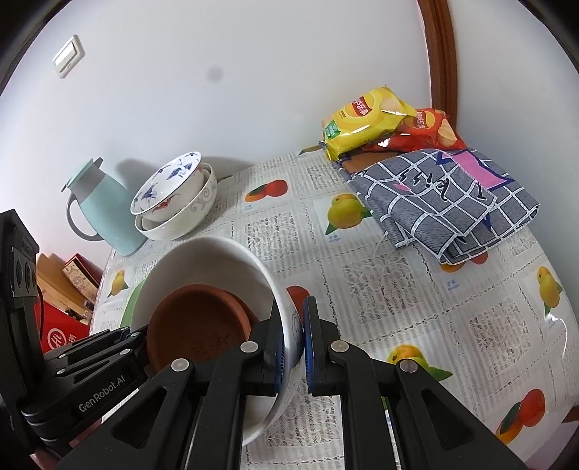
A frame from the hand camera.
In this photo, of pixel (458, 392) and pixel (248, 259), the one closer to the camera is pixel (248, 259).
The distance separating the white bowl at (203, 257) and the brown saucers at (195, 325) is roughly 0.04 metres.
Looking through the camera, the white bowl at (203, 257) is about 0.13 metres away.
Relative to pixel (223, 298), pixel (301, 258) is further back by 0.18 metres.
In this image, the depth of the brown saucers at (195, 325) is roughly 0.12 metres.
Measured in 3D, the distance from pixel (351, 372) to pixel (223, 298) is 0.08 metres.
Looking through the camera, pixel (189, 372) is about 0.06 metres away.
